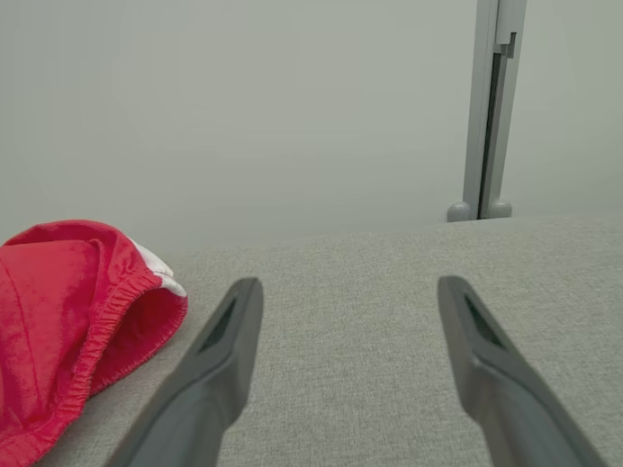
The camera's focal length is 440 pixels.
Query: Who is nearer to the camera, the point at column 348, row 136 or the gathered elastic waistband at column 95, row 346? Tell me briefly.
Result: It looks like the gathered elastic waistband at column 95, row 346 is nearer.
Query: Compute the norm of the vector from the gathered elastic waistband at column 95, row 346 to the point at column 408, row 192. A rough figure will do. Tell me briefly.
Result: ~0.59 meters
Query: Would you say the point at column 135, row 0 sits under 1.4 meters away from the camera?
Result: yes
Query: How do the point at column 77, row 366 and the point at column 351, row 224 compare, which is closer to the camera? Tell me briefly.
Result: That would be the point at column 77, row 366.
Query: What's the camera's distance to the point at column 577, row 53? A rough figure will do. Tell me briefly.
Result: Its depth is about 0.63 meters.
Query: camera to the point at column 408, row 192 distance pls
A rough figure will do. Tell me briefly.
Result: 0.75 meters, roughly.
